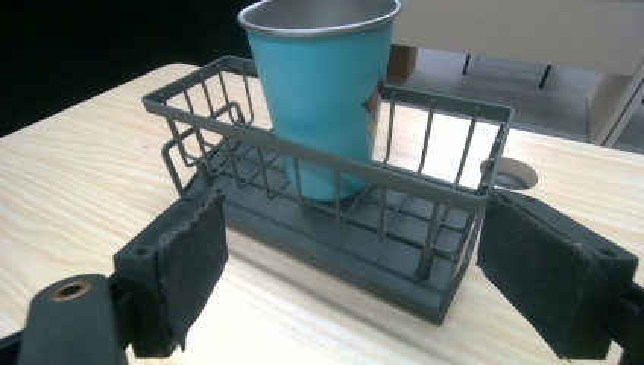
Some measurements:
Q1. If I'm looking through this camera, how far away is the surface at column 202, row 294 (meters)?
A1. 0.079

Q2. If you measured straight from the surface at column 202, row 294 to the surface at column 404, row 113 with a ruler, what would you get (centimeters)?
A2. 36.8

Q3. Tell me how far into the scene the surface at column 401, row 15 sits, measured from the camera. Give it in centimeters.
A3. 143.2

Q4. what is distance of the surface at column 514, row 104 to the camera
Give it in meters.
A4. 1.699

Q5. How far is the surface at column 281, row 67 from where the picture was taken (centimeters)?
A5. 16.0

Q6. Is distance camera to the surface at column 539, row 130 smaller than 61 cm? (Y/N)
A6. N

